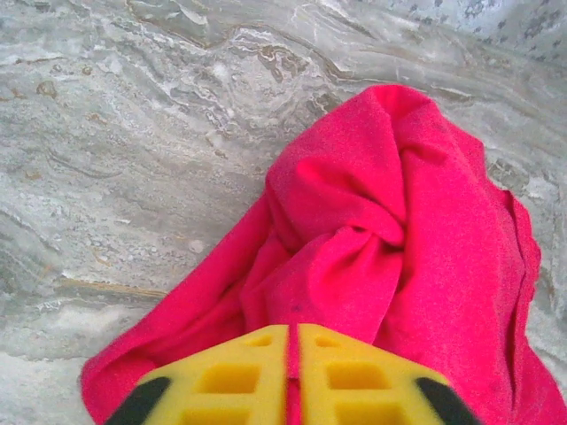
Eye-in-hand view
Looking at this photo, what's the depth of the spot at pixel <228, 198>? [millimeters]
~277 millimeters

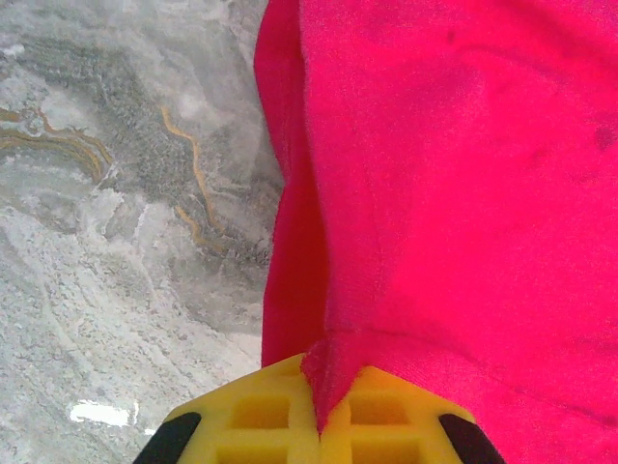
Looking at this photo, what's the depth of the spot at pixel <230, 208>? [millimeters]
~180 millimeters

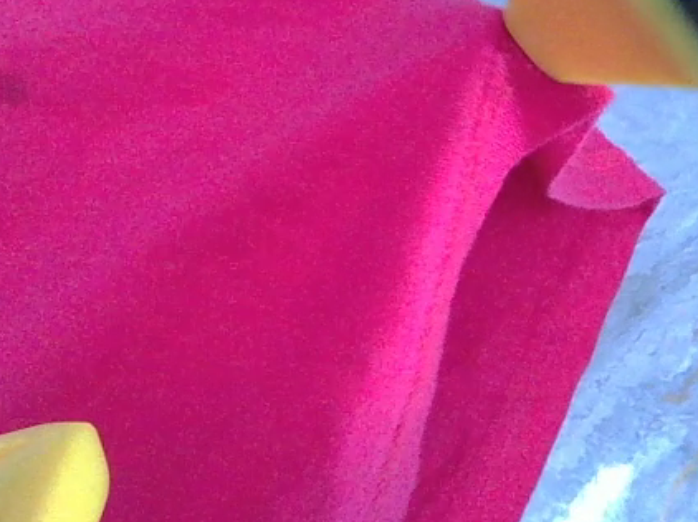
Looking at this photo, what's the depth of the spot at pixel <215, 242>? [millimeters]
~183 millimeters

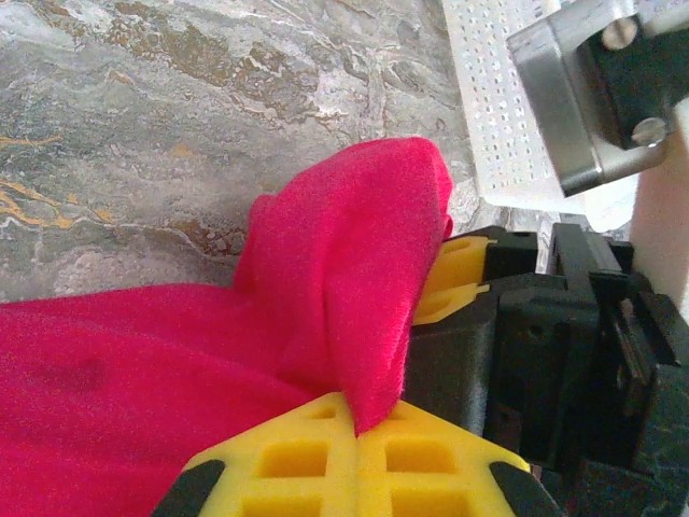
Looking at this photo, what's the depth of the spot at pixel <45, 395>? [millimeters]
~148 millimeters

